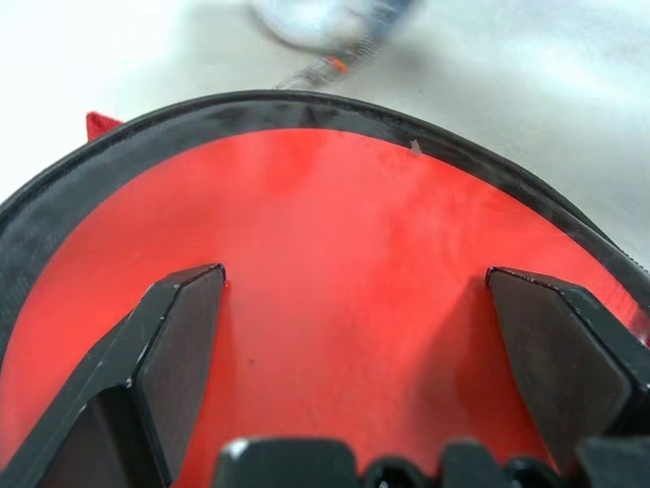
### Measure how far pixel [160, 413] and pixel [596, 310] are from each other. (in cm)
7.8 centimetres

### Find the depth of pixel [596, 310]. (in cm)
7.2 centimetres

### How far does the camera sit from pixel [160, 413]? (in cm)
6.4 centimetres

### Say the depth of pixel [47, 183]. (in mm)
110 millimetres

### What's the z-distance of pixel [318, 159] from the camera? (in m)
0.136 metres

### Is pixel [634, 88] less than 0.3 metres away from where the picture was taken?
yes

